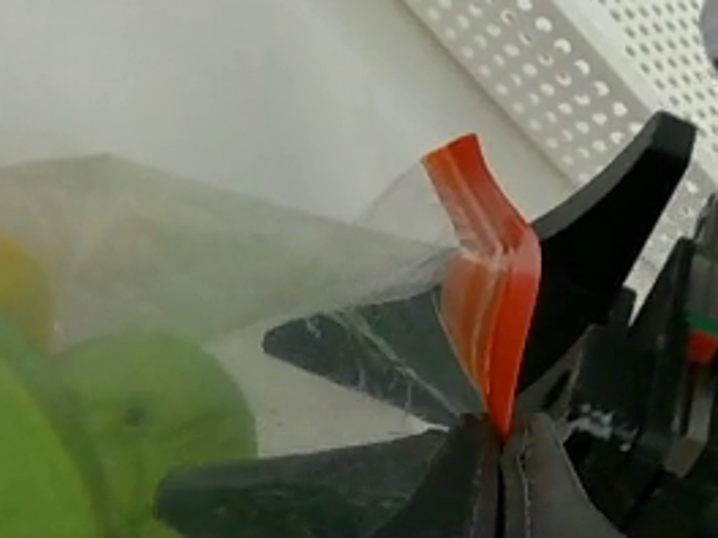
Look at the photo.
**Question:** which of the surface at (216, 213) and the surface at (610, 313) does the camera see from farther away
a. the surface at (216, 213)
b. the surface at (610, 313)
**Answer:** a.

**Question:** If I'm looking through this camera, how far away is the surface at (199, 205)?
a. 127.3 cm
b. 70.2 cm
c. 38.7 cm
d. 21.3 cm
**Answer:** c.

**Question:** What's the depth of the surface at (205, 528) in this frame?
a. 14.4 cm
b. 23.8 cm
**Answer:** b.

